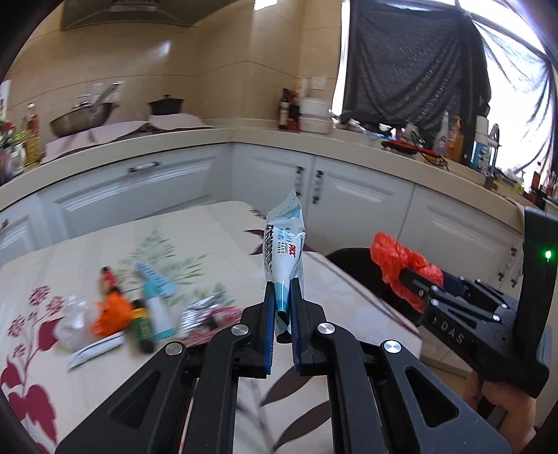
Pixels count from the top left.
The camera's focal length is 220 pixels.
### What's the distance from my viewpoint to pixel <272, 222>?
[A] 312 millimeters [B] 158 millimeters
B

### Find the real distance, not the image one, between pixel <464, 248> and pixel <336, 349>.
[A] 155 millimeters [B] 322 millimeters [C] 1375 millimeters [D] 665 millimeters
D

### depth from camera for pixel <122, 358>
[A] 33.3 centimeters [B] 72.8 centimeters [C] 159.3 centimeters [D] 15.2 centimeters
D

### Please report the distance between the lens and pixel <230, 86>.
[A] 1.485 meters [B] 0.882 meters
B

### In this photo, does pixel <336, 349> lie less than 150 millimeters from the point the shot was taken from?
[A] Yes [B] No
A

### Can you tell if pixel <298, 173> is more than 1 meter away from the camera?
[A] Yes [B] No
B

